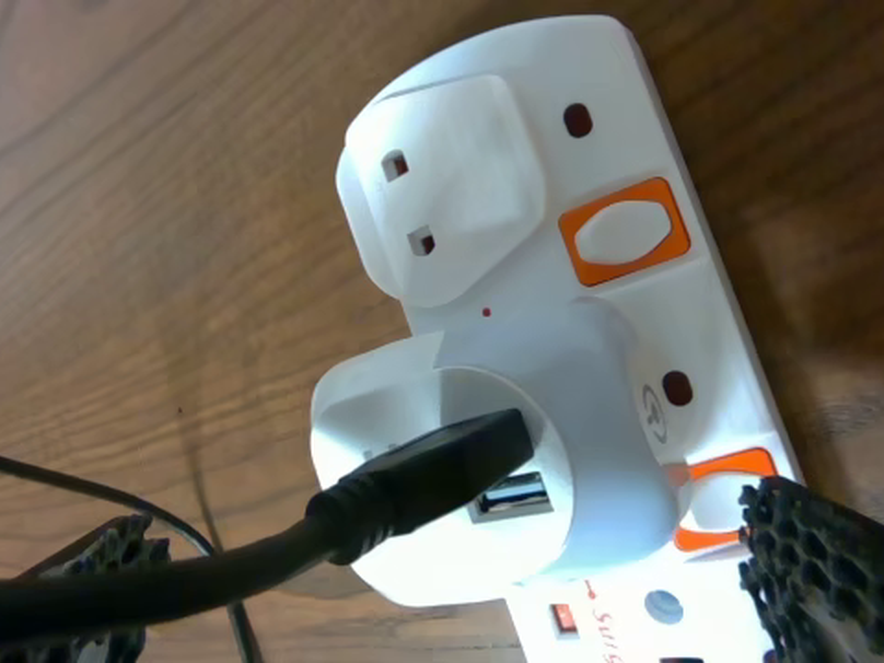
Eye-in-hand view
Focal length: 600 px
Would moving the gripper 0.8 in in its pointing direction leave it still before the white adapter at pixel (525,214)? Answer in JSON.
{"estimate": true}
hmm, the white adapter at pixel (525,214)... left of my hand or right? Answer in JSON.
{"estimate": "right"}
